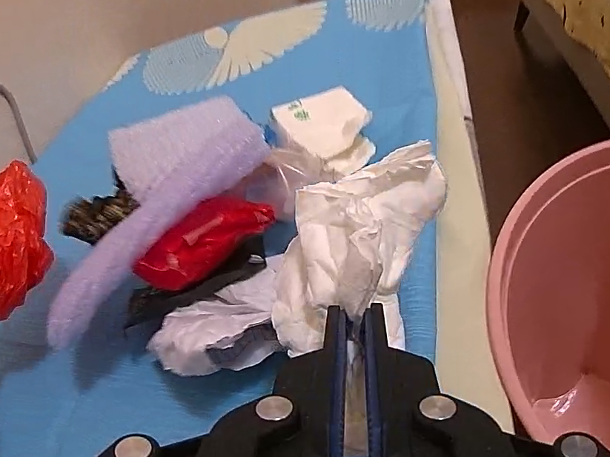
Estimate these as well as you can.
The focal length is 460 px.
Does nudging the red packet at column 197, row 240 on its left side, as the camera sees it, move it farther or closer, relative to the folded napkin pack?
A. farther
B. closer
B
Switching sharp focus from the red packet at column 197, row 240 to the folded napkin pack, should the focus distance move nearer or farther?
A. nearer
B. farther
B
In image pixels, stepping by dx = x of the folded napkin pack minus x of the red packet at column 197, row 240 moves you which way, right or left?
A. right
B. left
A
